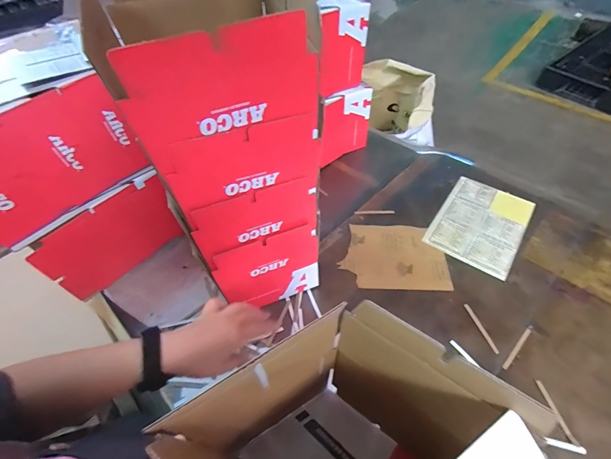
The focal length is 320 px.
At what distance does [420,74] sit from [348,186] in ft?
2.60

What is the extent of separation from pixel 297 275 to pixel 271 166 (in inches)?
10.47

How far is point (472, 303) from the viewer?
0.61 m

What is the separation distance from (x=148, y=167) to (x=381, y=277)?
0.51m

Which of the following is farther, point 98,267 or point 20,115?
point 98,267

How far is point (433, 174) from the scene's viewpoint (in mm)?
830

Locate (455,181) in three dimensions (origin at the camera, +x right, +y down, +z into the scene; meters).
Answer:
(0.386, -0.123, 0.810)

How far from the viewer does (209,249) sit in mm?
439

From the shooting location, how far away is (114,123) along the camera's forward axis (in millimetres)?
535

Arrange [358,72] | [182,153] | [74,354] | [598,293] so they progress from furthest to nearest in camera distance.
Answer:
[358,72]
[598,293]
[74,354]
[182,153]

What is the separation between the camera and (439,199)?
780 mm

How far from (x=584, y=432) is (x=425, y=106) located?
3.266ft

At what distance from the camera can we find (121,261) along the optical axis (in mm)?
670

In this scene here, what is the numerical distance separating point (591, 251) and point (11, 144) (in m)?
1.06

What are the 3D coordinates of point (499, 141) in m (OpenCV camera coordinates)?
(1.417, -0.641, 2.299)

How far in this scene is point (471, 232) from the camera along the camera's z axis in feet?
2.35

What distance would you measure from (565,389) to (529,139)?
7.458ft

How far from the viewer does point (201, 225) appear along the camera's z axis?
401 millimetres

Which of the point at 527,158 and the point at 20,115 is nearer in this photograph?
the point at 20,115

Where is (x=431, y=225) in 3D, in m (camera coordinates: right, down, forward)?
(0.292, -0.010, 0.731)

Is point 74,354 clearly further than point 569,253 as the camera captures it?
No

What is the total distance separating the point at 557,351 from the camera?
0.55m

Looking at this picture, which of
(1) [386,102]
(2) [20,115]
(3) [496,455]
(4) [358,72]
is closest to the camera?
(3) [496,455]
